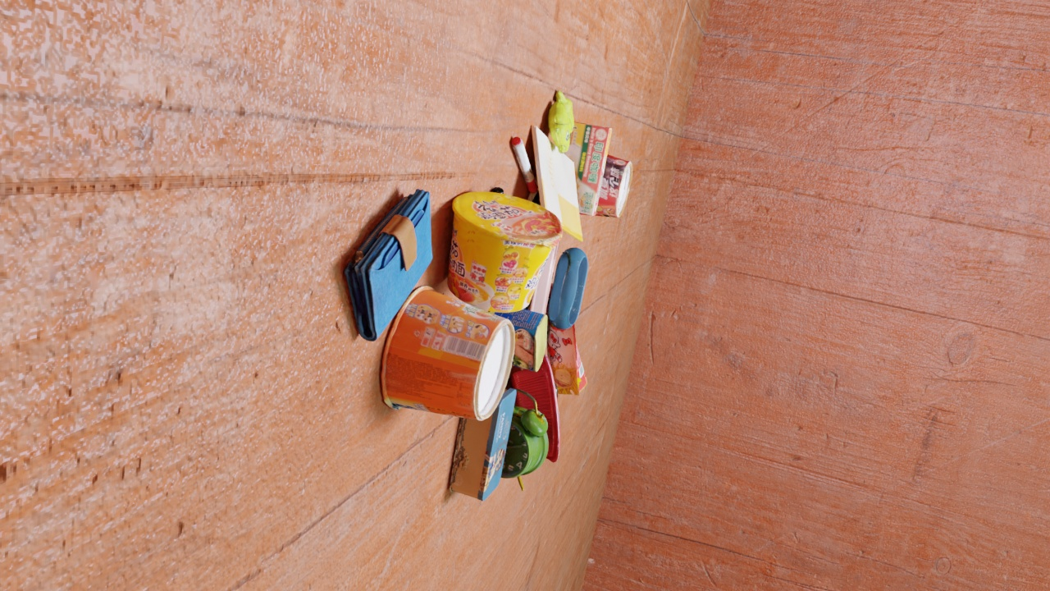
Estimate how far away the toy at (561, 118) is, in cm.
120.9
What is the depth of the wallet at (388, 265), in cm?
75.9
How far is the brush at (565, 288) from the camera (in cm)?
129.1
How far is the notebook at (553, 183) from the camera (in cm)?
121.4
